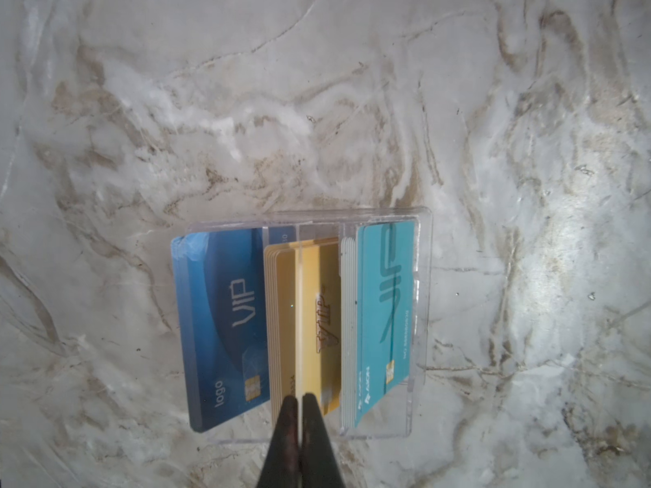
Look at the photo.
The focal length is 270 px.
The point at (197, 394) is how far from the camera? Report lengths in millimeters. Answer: That's 115 millimeters.
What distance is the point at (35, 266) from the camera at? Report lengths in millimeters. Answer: Roughly 193 millimeters from the viewpoint.
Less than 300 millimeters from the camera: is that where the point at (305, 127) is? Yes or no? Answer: yes
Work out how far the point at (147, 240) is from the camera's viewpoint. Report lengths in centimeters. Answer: Maybe 18.3 centimeters.
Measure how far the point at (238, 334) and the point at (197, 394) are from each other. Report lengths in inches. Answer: ~1.2 inches
